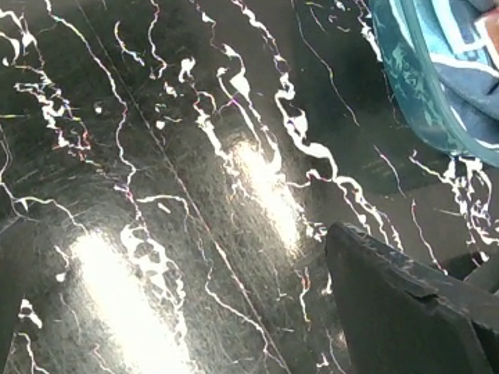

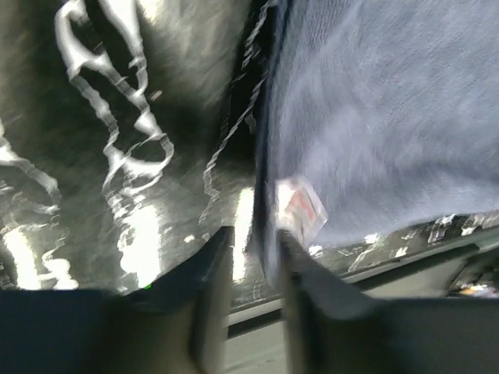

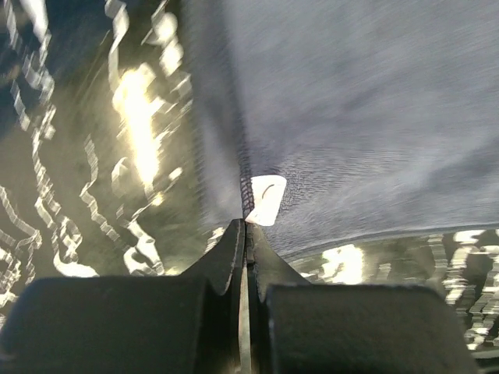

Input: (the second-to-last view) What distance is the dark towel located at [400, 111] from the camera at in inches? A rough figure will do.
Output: 8 inches.
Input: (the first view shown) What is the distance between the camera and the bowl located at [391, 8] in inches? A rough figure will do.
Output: 19 inches.
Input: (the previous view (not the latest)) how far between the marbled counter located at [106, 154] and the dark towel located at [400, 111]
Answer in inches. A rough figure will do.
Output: 6 inches.
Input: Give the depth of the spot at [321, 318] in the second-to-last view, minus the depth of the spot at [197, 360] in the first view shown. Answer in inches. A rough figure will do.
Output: -14 inches.
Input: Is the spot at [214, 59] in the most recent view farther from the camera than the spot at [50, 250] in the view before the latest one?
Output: Yes.
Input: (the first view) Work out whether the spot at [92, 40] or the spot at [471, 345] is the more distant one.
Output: The spot at [92, 40].
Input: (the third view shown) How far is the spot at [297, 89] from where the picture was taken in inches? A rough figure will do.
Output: 8 inches.
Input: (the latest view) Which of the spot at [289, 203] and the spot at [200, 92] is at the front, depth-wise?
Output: The spot at [200, 92].
